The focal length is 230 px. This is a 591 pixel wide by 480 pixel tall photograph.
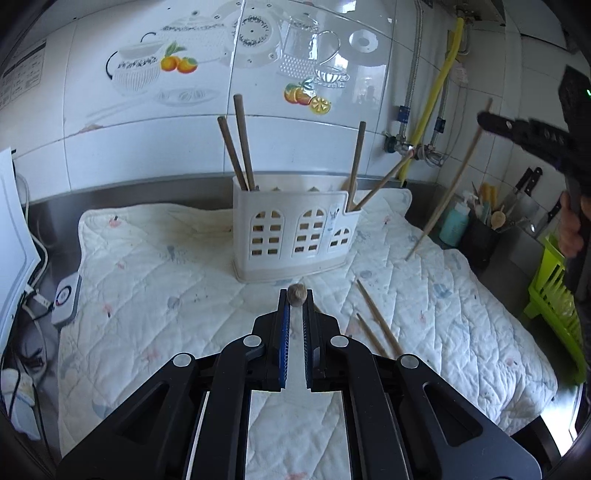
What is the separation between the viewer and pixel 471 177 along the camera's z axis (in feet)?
1.717

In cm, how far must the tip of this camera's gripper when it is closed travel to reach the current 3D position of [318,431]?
15.9

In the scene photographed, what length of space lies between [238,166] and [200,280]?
183 millimetres

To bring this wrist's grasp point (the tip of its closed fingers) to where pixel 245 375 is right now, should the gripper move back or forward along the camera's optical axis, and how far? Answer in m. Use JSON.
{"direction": "back", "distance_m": 0.074}

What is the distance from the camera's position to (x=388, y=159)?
530mm

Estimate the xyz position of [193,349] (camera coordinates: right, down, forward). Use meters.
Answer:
(-0.119, 0.127, 0.219)

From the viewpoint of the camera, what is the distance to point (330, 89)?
1.237ft

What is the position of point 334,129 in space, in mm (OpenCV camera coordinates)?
(78, -228, 433)

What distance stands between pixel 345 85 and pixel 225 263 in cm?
41.4

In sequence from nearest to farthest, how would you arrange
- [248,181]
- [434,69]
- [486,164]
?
1. [248,181]
2. [434,69]
3. [486,164]

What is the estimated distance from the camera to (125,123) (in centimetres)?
26.7

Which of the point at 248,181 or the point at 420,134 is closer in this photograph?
the point at 248,181

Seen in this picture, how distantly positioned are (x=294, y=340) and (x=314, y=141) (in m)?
0.369

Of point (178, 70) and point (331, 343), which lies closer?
point (331, 343)

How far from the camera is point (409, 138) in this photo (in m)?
0.512

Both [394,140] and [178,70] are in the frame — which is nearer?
[178,70]

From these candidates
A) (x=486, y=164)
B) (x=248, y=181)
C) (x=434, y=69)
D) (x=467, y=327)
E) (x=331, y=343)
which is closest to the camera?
(x=331, y=343)

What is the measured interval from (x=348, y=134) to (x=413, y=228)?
319mm

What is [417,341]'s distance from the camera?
10.50 inches

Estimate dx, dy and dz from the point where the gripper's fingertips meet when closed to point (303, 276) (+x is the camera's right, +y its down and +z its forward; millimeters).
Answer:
(10, 26, 228)

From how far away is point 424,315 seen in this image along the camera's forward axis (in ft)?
1.017

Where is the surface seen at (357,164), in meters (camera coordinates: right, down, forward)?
(0.076, -0.094, 0.272)

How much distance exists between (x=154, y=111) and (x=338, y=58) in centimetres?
35.7

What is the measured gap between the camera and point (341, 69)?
359 millimetres

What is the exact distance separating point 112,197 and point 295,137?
0.368 meters

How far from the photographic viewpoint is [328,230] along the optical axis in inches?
13.12

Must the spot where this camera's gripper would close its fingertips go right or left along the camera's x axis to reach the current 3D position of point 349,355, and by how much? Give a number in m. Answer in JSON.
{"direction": "right", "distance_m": 0.017}
